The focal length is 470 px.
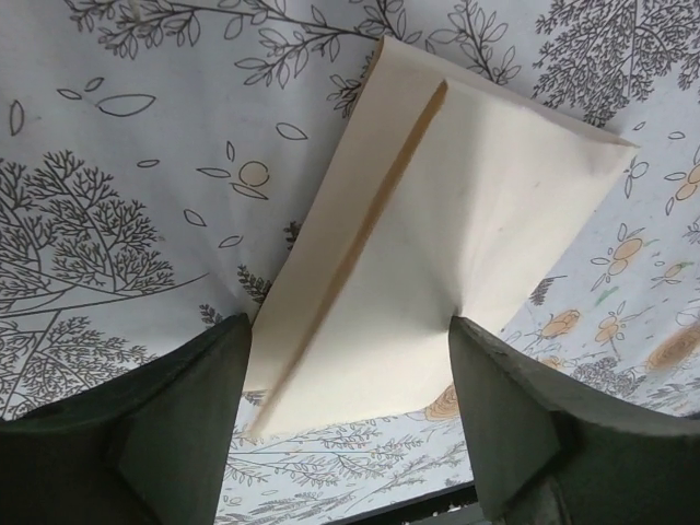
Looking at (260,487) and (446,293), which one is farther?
(260,487)

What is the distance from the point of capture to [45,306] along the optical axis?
0.124m

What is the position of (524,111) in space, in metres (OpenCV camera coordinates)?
(0.044, -0.038, 0.119)

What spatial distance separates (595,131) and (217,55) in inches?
4.33

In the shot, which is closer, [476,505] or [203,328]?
[203,328]

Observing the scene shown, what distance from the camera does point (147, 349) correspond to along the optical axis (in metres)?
0.145

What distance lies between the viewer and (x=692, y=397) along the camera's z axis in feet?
1.130

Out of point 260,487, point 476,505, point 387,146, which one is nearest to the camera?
point 387,146

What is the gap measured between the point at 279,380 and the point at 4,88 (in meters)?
0.108

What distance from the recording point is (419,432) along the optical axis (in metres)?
0.240

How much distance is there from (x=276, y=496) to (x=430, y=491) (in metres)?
0.117

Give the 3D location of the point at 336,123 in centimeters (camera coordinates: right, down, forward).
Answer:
(-0.3, -3.4, 11.6)

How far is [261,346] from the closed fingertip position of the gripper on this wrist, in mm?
29

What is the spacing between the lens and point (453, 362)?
6.18 inches

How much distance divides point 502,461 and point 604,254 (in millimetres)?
116

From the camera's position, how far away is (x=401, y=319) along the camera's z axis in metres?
0.146

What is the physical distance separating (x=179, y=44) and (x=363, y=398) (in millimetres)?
122

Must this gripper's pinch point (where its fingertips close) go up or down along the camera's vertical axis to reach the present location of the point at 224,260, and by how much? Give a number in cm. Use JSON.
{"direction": "up", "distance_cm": 2.1}

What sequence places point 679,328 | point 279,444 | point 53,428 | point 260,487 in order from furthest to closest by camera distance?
point 679,328 > point 260,487 > point 279,444 > point 53,428

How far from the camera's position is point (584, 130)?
0.447ft

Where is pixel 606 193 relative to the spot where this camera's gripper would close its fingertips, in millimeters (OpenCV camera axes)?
(85, -43, 3)

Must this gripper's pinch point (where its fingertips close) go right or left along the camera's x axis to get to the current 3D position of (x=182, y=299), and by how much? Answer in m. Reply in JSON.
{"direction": "left", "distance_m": 0.048}

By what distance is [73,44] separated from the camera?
8.9 centimetres

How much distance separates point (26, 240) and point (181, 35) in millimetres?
61

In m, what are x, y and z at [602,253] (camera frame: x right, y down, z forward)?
(0.101, -0.004, 0.186)

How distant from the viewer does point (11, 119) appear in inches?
3.70

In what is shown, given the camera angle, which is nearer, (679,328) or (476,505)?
(679,328)
